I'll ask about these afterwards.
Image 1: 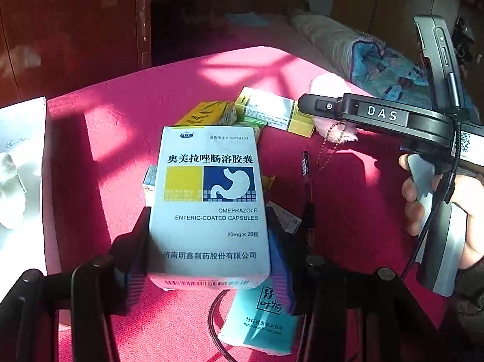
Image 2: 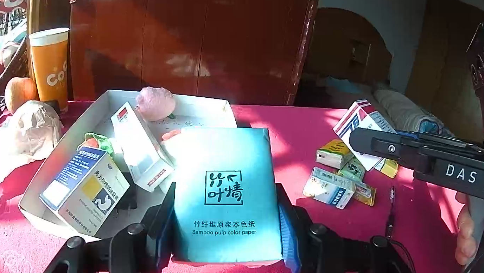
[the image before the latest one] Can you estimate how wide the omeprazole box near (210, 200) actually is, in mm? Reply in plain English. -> 50 mm, roughly.
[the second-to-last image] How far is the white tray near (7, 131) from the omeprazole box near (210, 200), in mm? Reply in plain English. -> I'd say 354 mm.
